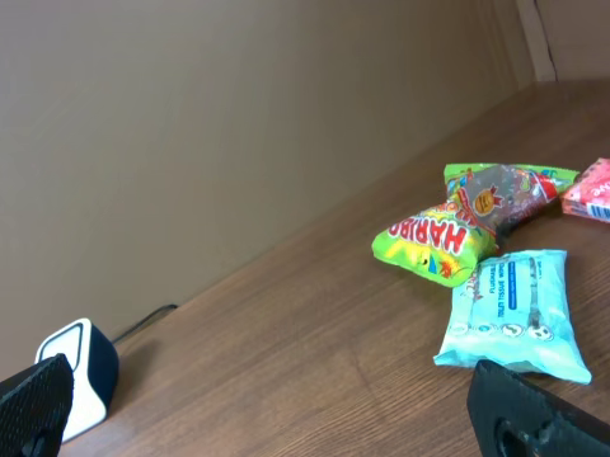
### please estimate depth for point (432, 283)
About 40.2 centimetres

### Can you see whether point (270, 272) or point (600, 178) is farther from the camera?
Point (270, 272)

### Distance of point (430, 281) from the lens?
About 40.7 centimetres

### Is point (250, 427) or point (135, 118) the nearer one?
Point (250, 427)

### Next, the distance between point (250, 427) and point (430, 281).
About 21.3 centimetres

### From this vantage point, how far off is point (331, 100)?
About 61.0 centimetres

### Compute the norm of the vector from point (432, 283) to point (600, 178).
About 16.4 centimetres

